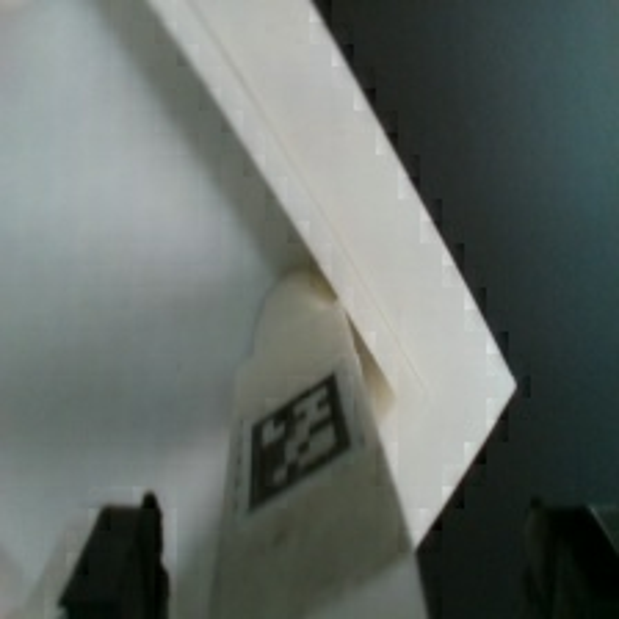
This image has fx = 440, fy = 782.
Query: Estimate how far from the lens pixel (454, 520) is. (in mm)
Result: roughly 171 millimetres
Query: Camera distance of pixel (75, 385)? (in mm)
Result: roughly 144 millimetres
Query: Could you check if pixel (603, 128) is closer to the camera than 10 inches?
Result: yep
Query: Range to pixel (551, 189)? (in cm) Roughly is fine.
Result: roughly 15 centimetres
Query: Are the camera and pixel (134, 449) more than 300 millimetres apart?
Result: nope
